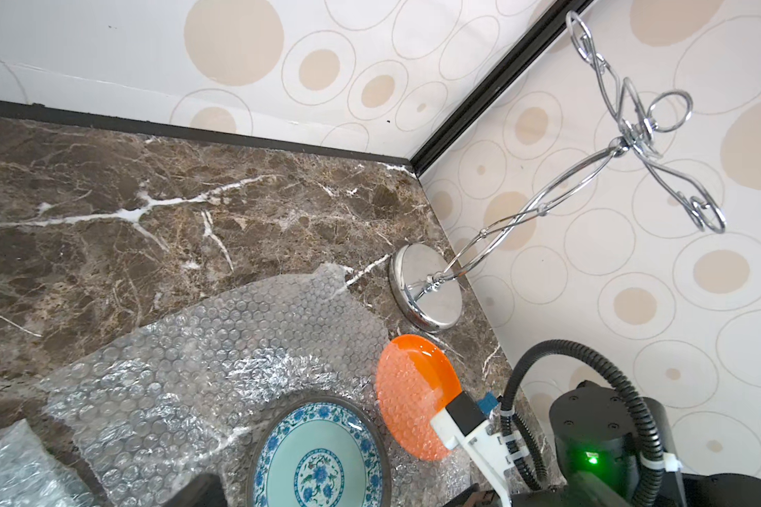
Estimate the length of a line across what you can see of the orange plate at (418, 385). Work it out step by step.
True span ≈ 14.5 cm
Opposite edges: (405, 449), (427, 340)
Span in the image = sqrt((427 - 405)^2 + (449 - 340)^2) = 111 px
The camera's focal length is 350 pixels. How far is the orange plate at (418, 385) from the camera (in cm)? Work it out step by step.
Distance from the camera = focal length * true span / span in the image = 350 * 14.5 / 111 = 45.7 cm
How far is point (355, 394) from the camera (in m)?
0.406
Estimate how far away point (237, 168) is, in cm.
43.0
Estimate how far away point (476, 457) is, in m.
0.298
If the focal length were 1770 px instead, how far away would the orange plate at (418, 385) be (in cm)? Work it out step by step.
Distance from the camera = focal length * true span / span in the image = 1770 * 14.5 / 111 = 231.2 cm
